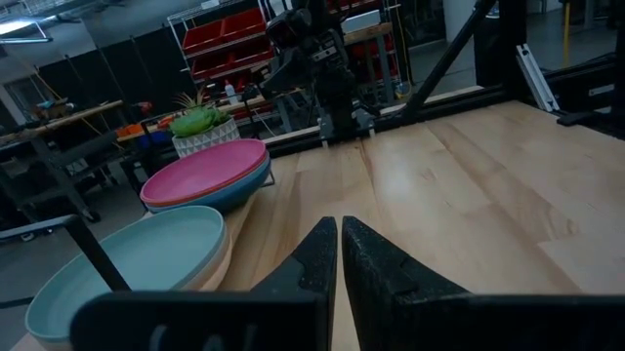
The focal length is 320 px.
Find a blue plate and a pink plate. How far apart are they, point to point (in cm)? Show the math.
Blue plate: pixel (230, 195), depth ≈ 42.5 cm
Pink plate: pixel (202, 172), depth ≈ 52.1 cm
Gap across the image ≈ 8.0 cm
Depth gap = 52.1 − 42.5 = 9.6 cm
Total distance = √(gap across the image² + depth gap²) = √(8.0² + 9.6²) = 12.5 cm
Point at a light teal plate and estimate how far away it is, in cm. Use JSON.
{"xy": [163, 248], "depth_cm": 37.9}
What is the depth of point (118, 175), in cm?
383.4
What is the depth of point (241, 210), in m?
0.454
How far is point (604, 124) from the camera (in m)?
0.475
